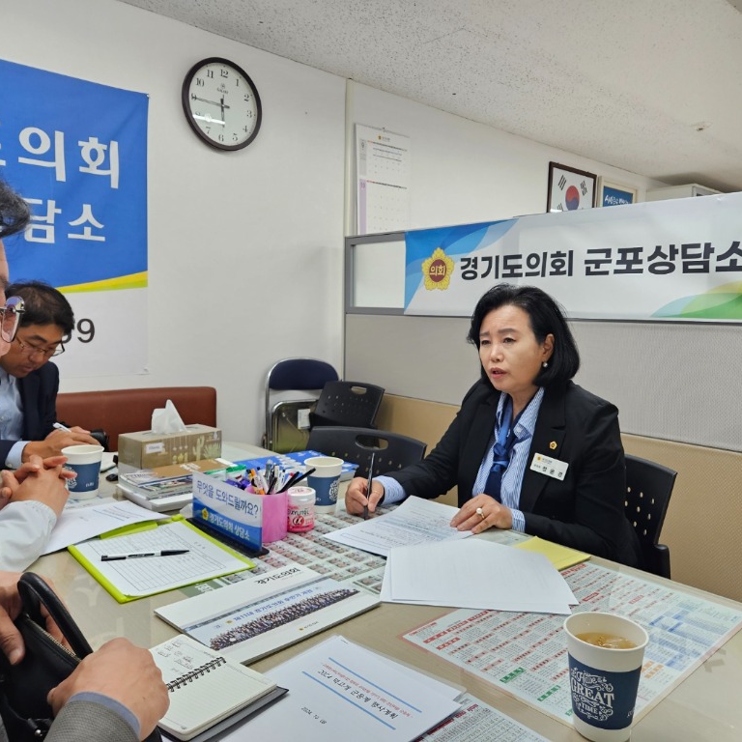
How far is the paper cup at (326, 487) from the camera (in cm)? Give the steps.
Edge pixels: (323, 455), (323, 511)
Real size ≈ 14.2 cm
Size in the image = 511 − 455 = 56 px
Focal length ≈ 610 px
Distance from the camera = focal length × real size / size in the image = 610 × 14.2 / 56 = 154.7 cm
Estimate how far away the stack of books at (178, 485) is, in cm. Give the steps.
Edge pixels: (118, 477), (232, 464)
Real size ≈ 30.1 cm
Size in the image = √((232 − 118)² + (477 − 464)²) = 115 px
Distance from the camera = focal length × real size / size in the image = 610 × 30.1 / 115 = 159.7 cm
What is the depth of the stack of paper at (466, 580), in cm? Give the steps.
Edge pixels: (381, 585), (576, 599)
Real size ≈ 36.4 cm
Size in the image = √((576 − 381)² + (599 − 585)²) = 196 px
Distance from the camera = focal length × real size / size in the image = 610 × 36.4 / 196 = 113.3 cm
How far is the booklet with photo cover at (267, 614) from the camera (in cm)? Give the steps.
Edge pixels: (156, 612), (378, 596)
Real size ≈ 35.9 cm
Size in the image = √((378 − 156)² + (612 − 596)²) = 223 px
Distance from the camera = focal length × real size / size in the image = 610 × 35.9 / 223 = 98.2 cm
